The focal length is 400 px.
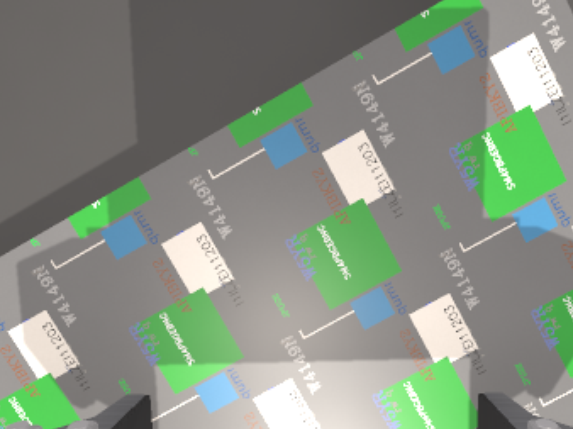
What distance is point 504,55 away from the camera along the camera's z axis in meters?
0.120

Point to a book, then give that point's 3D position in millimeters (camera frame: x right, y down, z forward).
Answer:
(351, 272), at (21, 19, 120)

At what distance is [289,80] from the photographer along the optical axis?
0.154m

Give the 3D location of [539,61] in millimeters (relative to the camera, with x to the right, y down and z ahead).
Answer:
(76, -44, 119)

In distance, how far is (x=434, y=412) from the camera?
11.5 centimetres

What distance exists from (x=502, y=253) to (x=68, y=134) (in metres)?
0.157

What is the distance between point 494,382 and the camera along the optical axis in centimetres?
11.4

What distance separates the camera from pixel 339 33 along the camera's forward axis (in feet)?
0.503

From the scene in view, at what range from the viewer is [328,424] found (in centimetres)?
11.7

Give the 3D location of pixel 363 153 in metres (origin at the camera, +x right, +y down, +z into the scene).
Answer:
(0.024, -0.017, 0.122)

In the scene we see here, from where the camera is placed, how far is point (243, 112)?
6.08 inches

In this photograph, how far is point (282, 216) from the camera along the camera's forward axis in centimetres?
12.3
